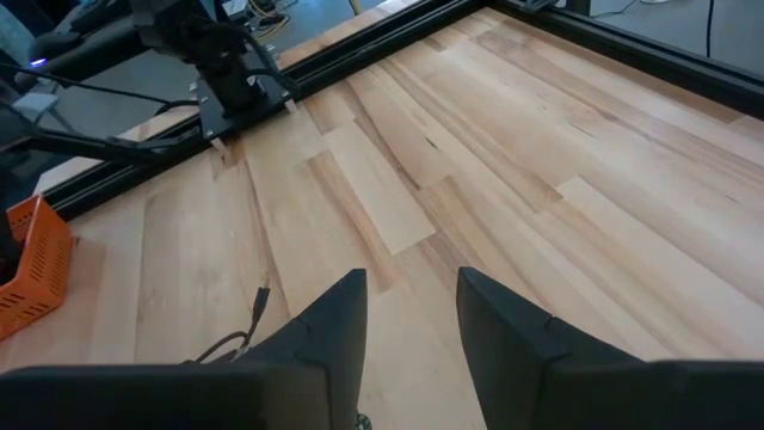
Along the hand's up/down axis, how far is the orange basket located at (x=32, y=293) from the gripper's pointing line?
13.9 cm down
Does the TCP fall short of the orange basket located at (x=32, y=293) after 10 cm along its heading? (yes/no)
Yes
how far is the orange basket located at (x=32, y=293) off the gripper centerline, left or right?
34.1 cm to the left
